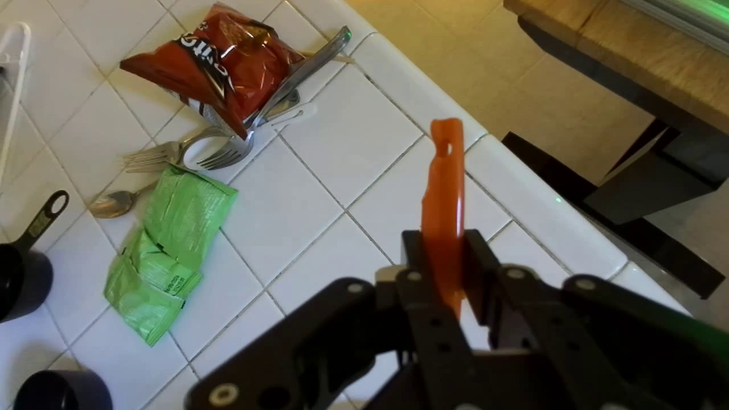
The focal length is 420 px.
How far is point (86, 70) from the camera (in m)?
0.535
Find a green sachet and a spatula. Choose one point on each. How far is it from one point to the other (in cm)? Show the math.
Green sachet: pixel (168, 262), depth ~ 43.1 cm
Spatula: pixel (445, 200), depth ~ 15.7 cm
Offset across the image ~ 24.1 cm
Depth offset = 43.1 - 15.7 = 27.4 cm
Total distance = sqrt(offset across the image**2 + depth offset**2) = sqrt(24.1**2 + 27.4**2) = 36.5 cm
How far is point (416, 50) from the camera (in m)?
1.492
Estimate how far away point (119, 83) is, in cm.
51.6
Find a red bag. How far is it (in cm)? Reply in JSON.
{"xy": [227, 68], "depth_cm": 42.6}
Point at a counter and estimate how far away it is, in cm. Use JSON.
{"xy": [284, 200], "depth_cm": 42.8}
